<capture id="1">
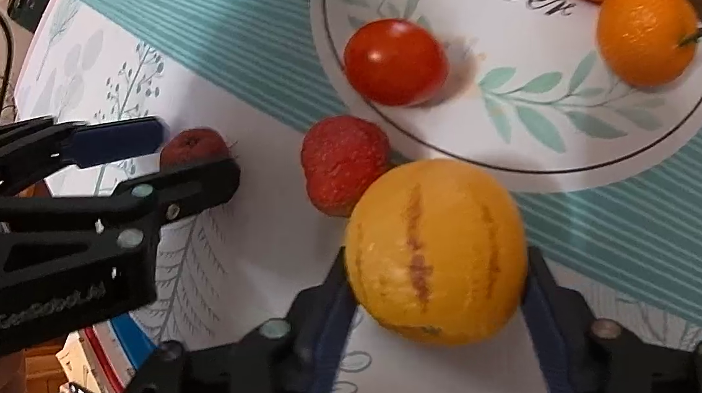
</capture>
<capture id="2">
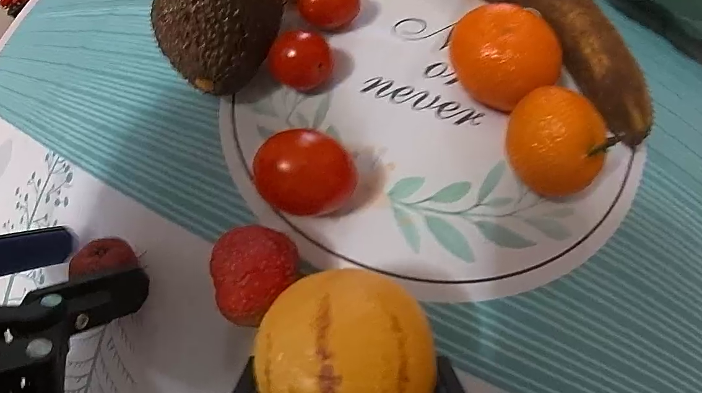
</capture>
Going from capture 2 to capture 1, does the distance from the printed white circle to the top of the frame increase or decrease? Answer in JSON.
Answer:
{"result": "decrease"}
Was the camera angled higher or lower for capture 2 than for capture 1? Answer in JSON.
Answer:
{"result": "higher"}
